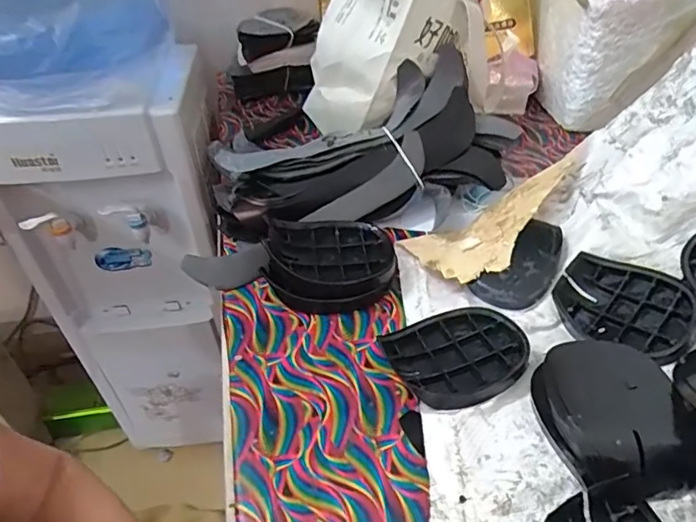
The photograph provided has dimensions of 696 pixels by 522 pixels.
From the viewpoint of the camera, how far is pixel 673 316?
44.0 cm

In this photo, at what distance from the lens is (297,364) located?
0.475 m

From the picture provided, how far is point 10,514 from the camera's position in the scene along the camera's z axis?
1.052 feet

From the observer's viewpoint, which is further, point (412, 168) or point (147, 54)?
point (147, 54)

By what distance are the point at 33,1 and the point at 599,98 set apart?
73.7cm

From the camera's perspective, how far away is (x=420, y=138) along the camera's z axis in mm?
625

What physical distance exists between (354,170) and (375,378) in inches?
10.09

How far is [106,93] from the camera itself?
0.662 metres

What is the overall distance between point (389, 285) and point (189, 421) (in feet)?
2.367

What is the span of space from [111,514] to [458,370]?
0.280 meters

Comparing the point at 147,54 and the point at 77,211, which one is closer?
the point at 147,54

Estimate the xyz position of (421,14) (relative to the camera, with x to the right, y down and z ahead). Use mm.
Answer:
(88, -294, 640)

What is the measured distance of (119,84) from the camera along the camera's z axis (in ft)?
2.185

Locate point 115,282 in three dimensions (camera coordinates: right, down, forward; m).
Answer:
(-0.379, 0.036, 0.879)

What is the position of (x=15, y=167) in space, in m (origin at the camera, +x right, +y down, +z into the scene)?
(-0.419, -0.117, 0.690)

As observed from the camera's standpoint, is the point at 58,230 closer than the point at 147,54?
No

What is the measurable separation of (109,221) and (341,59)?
388 millimetres

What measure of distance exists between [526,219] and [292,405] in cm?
30.6

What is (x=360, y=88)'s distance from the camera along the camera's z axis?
2.307 ft

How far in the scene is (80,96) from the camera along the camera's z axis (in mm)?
646

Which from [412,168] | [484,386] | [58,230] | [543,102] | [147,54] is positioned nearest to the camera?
[484,386]

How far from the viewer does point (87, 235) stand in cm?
79.6

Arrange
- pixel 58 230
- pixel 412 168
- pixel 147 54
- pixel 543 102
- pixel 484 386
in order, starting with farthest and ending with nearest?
pixel 543 102 → pixel 58 230 → pixel 147 54 → pixel 412 168 → pixel 484 386
